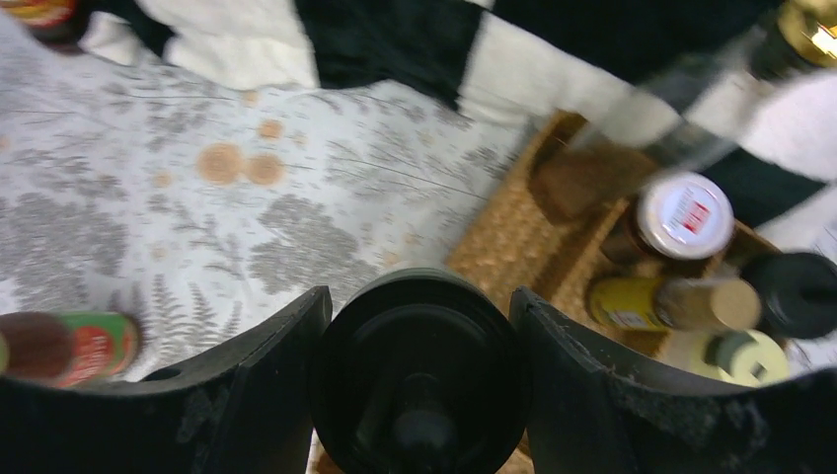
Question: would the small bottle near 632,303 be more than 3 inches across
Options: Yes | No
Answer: No

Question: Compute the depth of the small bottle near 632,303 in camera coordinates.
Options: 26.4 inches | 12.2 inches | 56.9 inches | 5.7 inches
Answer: 12.2 inches

